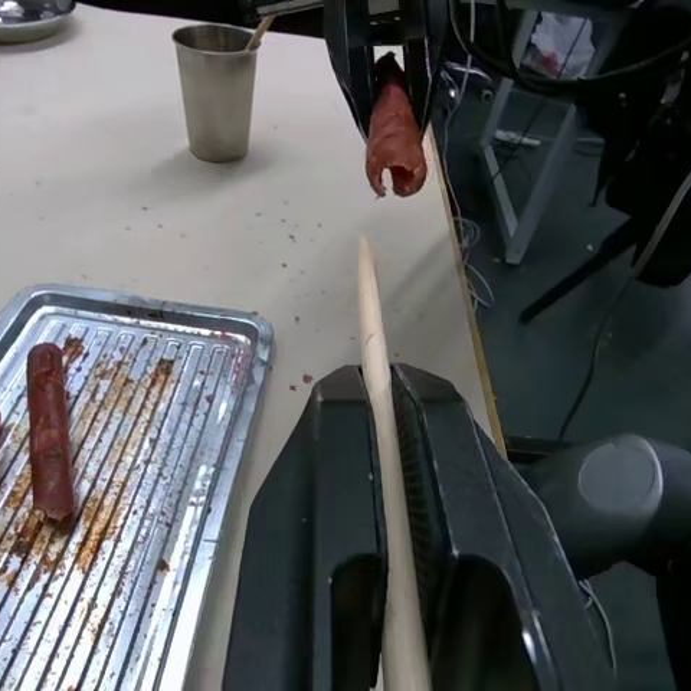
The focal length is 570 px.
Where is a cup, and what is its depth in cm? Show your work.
Position in the image: (215, 61)
Edge pixels: (183, 97), (253, 87)
Size in pixels = sqrt((253 - 183)**2 + (97 - 87)**2) = 71 px
Real size ~ 5.2 cm
Distance from the camera = focal length * real size / size in pixels = 570 * 5.2 / 71 = 41.7 cm
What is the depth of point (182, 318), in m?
0.302
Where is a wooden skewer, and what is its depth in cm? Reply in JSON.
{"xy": [400, 661], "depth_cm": 6.2}
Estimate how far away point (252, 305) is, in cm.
32.2
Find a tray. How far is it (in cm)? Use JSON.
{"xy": [91, 605], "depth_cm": 19.9}
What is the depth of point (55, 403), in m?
0.243
